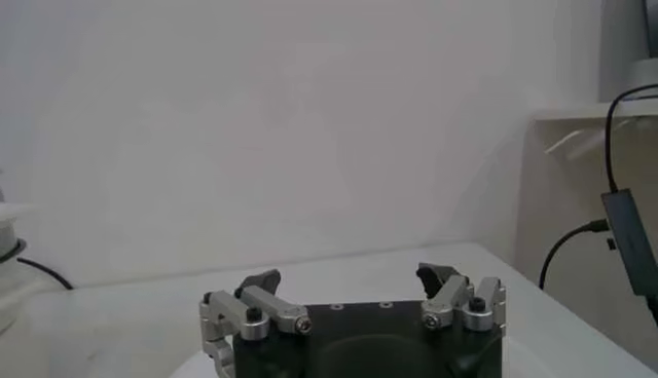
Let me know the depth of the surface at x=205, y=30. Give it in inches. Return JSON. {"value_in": 20.5}
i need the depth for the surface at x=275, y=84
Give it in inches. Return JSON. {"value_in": 21.4}
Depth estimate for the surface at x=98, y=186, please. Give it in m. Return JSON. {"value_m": 0.567}
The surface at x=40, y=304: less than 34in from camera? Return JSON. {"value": true}
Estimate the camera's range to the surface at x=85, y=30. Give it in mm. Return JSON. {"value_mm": 515}
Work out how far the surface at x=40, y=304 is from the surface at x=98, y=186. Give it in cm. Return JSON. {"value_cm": 21.1}
